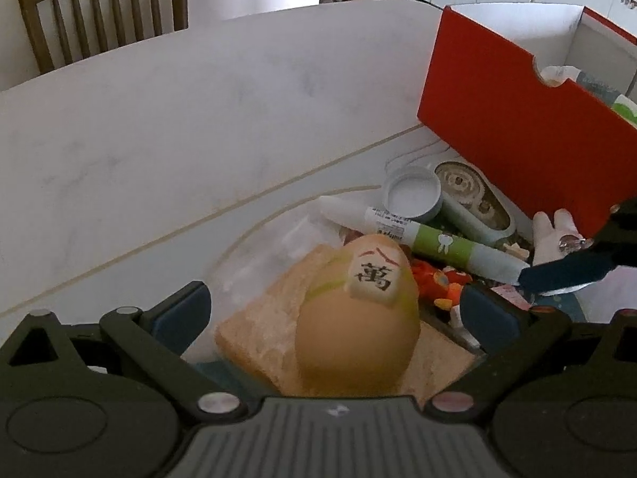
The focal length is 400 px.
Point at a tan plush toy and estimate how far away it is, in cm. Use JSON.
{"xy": [356, 326], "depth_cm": 13.6}
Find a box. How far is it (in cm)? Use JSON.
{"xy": [552, 148], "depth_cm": 24.6}
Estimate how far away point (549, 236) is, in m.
0.239
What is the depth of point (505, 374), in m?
0.067
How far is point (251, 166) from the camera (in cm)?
29.3
